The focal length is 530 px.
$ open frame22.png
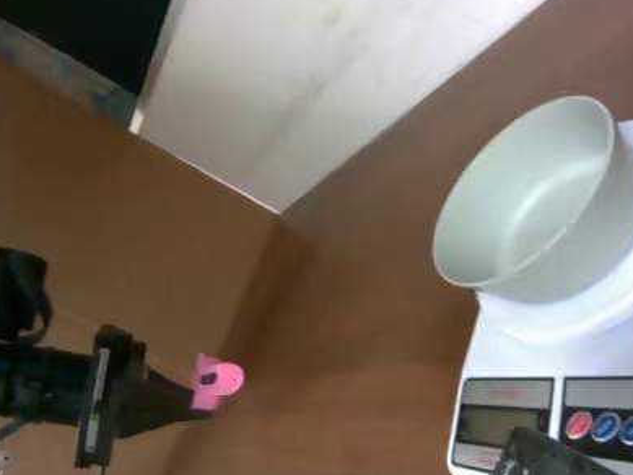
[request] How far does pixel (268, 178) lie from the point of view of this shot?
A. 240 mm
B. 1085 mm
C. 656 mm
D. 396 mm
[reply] B. 1085 mm
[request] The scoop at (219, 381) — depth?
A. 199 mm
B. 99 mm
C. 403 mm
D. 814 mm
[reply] C. 403 mm
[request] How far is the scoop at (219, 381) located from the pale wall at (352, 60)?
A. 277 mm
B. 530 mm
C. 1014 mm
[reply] B. 530 mm
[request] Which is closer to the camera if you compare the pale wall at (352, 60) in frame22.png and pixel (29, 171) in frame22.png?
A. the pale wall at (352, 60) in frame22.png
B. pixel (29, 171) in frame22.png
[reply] A. the pale wall at (352, 60) in frame22.png
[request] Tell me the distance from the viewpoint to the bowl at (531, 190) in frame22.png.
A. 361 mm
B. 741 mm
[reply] A. 361 mm
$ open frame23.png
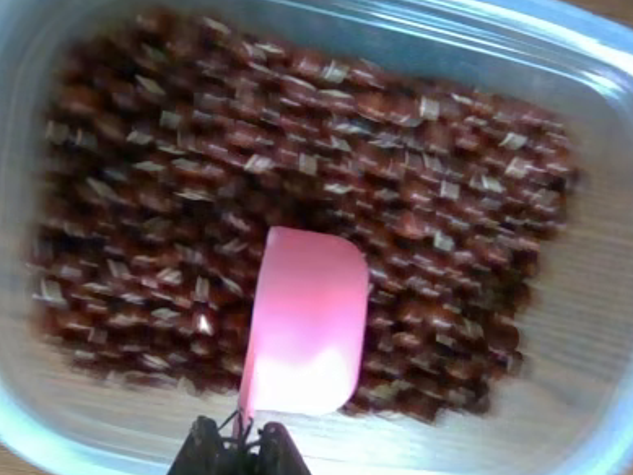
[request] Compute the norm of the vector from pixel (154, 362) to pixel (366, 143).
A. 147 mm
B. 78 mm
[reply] B. 78 mm
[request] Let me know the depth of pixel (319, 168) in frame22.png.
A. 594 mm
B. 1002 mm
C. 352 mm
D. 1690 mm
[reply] B. 1002 mm
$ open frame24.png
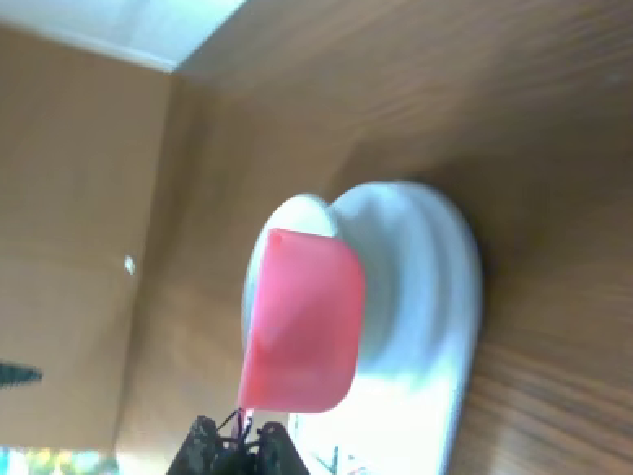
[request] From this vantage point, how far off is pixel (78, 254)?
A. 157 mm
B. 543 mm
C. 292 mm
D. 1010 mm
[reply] D. 1010 mm
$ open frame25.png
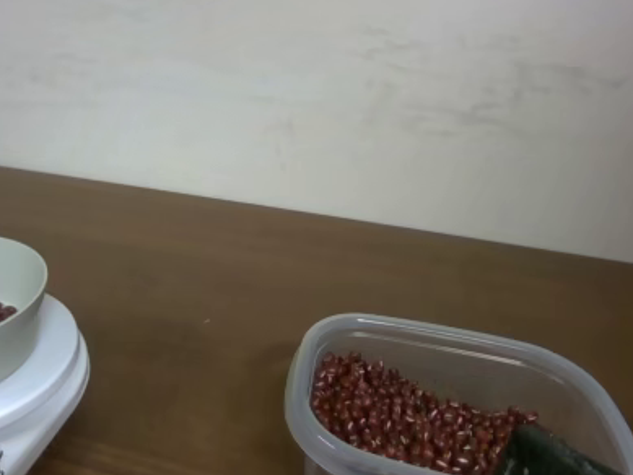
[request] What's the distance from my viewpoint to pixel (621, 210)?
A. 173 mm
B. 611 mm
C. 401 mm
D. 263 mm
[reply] B. 611 mm
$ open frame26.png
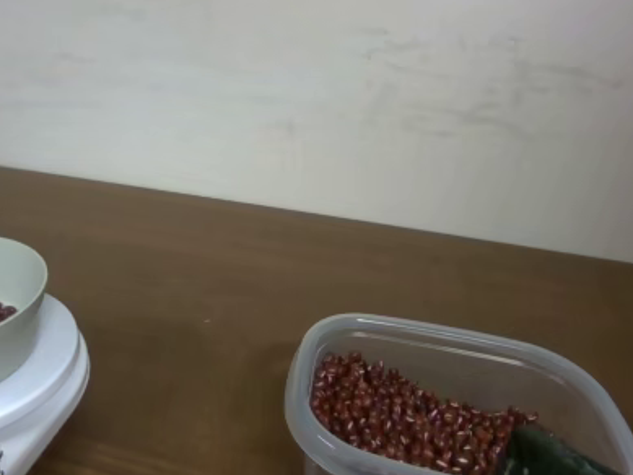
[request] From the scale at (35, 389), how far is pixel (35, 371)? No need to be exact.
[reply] 13 mm
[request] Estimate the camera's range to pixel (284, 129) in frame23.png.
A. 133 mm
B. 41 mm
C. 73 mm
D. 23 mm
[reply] A. 133 mm
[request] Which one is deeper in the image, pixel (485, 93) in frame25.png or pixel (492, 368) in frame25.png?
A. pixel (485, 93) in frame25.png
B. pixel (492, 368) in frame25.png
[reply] A. pixel (485, 93) in frame25.png
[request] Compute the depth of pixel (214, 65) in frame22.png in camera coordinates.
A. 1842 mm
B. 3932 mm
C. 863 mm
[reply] C. 863 mm
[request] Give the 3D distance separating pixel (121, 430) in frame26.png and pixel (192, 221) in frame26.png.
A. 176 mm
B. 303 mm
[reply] B. 303 mm
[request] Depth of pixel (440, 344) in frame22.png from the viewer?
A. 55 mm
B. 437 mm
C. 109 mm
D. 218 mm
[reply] B. 437 mm
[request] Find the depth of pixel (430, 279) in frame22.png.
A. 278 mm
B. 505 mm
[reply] B. 505 mm
